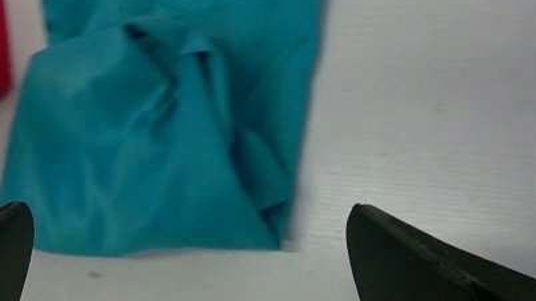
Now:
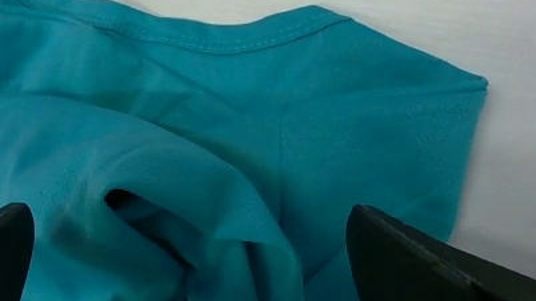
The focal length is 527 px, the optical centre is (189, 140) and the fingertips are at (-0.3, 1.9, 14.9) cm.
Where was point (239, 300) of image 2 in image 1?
[194, 83]
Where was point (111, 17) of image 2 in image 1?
out of view
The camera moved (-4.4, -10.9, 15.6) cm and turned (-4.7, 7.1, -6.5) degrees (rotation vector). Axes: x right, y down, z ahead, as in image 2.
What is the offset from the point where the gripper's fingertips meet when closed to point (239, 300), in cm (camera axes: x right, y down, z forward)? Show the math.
Match in image 1: (194, 83)
Lens distortion: small
Without the rotation = (194, 83) rotated by (4.7, -7.1, 6.5) degrees = (137, 36)
Parallax in y = 36 − 300 = -264 px
Pixels from centre = 36 − 140 = -104 px
Depth = (focal length × move down − pixels from centre × move ahead) ÷ parallax = (527 × (-10.9) − (-104) × 15.6) ÷ (-264) = (-5744.3 − (-1622.4)) ÷ (-264) = -4121.9 ÷ (-264) = 15.6 cm
Right of the camera = (x − centre x) × depth ÷ focal length = (239 − 189) × 15.6 ÷ 527 = 1.5 cm
Down from the camera = (y − centre y) × depth ÷ focal length = (300 − 140) × 15.6 ÷ 527 = 4.7 cm
Offset = (right, down, depth) − fingertips = (1.5, 4.7, 15.6) − (-0.3, 1.9, 14.9) = (1.8, 2.8, 0.7) cm
Is that point where the fingertips would close? no
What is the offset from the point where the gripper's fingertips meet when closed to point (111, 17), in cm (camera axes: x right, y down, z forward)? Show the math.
Match in image 1: out of view, so can't triangulate
Depth by eye ≈ 24.6 cm
Right of the camera = (x − centre x) × depth ÷ focal length = (111 − 189) × 24.6 ÷ 527 = -3.6 cm
Down from the camera = (y − centre y) × depth ÷ focal length = (17 − 140) × 24.6 ÷ 527 = -5.7 cm
Offset = (right, down, depth) − fingertips = (-3.6, -5.7, 24.6) − (-0.3, 1.9, 14.9) = (-3.3, -7.6, 9.7) cm
Is that point where the fingertips would close? no
